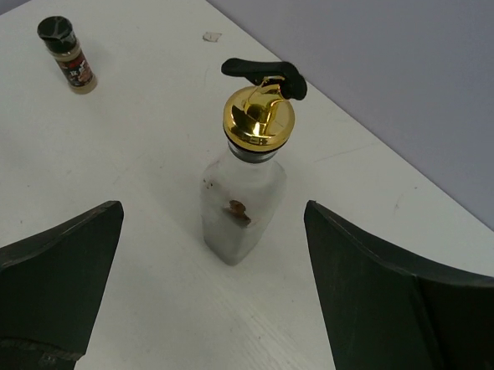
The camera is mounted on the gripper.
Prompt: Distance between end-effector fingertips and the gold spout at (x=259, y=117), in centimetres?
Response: 5.0 centimetres

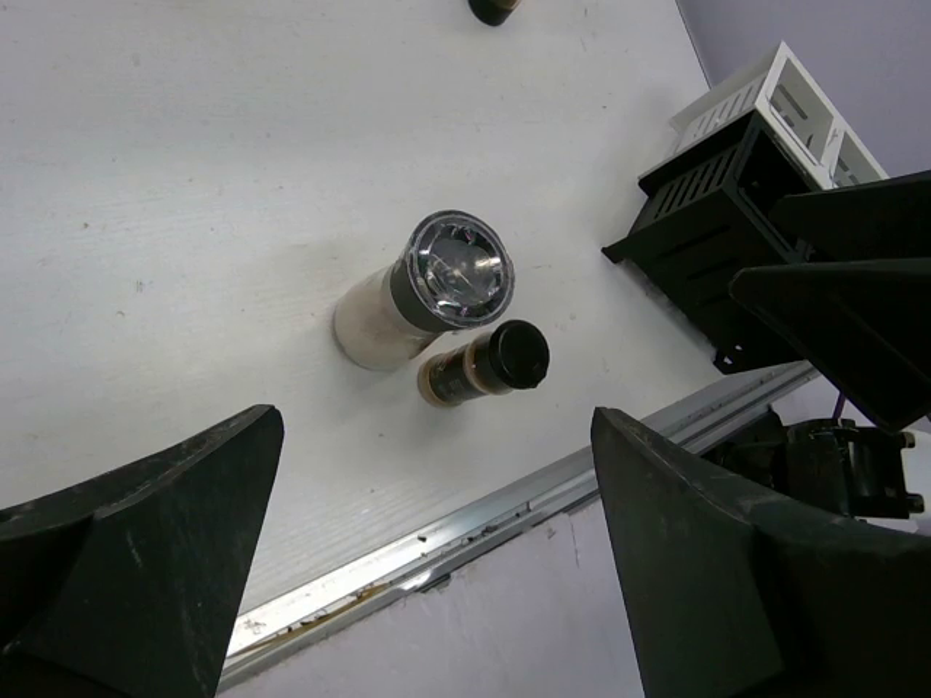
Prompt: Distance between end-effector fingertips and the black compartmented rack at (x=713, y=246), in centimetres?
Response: 39.3 centimetres

